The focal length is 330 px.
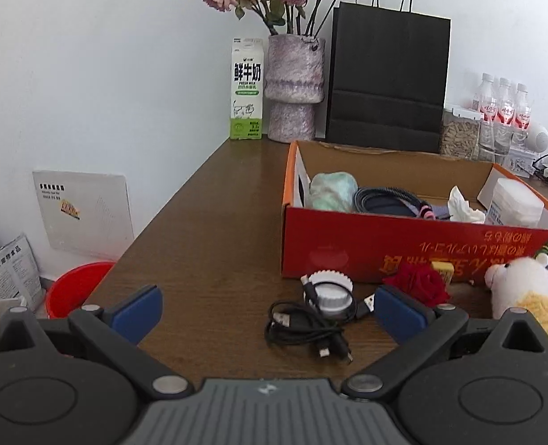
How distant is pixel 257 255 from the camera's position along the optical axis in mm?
331

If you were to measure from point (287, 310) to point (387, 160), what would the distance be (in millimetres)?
307

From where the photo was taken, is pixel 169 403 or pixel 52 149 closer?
pixel 169 403

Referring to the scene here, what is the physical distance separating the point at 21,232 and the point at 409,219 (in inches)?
57.34

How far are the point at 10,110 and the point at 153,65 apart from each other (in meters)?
0.63

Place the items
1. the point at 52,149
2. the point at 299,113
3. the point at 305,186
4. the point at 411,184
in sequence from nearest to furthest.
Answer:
the point at 305,186 → the point at 411,184 → the point at 299,113 → the point at 52,149

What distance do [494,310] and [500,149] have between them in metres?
0.59

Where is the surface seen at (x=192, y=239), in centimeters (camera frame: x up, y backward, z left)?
(-1.9, -35.2, 8.8)

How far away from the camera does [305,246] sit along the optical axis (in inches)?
10.85

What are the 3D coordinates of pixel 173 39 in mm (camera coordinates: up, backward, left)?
(470, -740, 259)

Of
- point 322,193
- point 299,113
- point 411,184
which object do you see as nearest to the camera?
point 322,193

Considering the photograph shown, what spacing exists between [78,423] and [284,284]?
254 mm

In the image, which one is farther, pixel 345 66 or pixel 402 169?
pixel 345 66

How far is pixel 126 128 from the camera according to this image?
86.2 cm

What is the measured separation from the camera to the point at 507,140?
0.61 metres

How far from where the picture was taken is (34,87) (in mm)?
824

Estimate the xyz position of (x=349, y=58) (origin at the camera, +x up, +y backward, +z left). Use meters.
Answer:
(0.344, -0.628, -0.160)

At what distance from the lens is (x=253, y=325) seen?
0.807 feet

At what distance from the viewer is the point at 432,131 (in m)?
0.66

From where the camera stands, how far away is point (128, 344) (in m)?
0.07

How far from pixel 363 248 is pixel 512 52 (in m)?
0.82

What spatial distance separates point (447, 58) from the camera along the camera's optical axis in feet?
1.91

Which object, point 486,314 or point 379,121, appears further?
point 379,121
